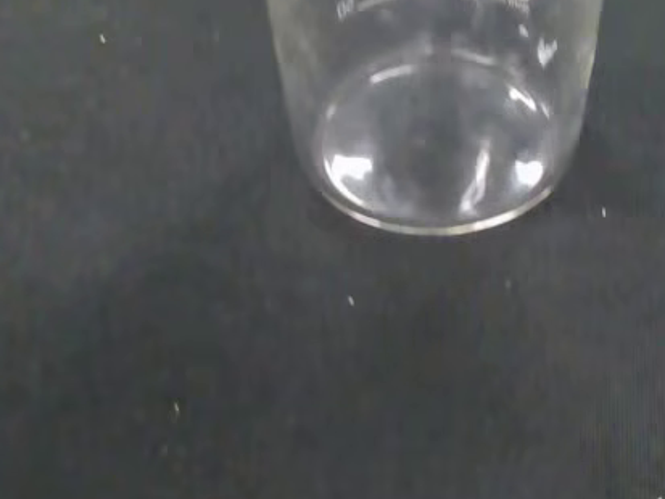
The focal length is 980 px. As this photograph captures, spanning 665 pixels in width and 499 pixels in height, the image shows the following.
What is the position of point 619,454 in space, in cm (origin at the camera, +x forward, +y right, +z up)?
(17.1, 5.1, -3.6)

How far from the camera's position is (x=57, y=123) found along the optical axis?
238 mm

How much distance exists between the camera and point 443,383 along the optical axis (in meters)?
0.183

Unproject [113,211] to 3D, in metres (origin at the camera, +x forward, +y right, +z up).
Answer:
(0.218, -0.048, 0.008)

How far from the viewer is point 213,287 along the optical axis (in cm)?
20.3

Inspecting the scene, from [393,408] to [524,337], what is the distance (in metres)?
0.030

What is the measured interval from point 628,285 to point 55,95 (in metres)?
0.142

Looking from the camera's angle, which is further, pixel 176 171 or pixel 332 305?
pixel 176 171

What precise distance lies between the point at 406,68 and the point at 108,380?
82 mm

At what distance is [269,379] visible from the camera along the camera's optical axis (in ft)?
0.615

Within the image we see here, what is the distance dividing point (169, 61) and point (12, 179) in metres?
0.049

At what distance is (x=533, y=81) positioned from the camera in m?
0.183

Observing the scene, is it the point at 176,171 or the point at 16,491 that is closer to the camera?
the point at 16,491

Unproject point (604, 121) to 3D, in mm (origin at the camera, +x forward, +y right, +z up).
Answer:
(223, 62, 29)

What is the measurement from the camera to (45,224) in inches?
8.56

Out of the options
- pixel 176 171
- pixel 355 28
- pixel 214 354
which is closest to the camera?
pixel 355 28

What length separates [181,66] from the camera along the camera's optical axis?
24.7 centimetres

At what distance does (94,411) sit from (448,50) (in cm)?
9.3

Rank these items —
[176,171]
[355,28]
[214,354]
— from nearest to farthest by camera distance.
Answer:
[355,28] < [214,354] < [176,171]

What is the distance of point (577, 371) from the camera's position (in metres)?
0.183

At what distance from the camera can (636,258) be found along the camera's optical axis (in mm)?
198

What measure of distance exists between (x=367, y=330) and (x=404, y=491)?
0.035 metres

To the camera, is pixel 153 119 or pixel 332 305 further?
pixel 153 119
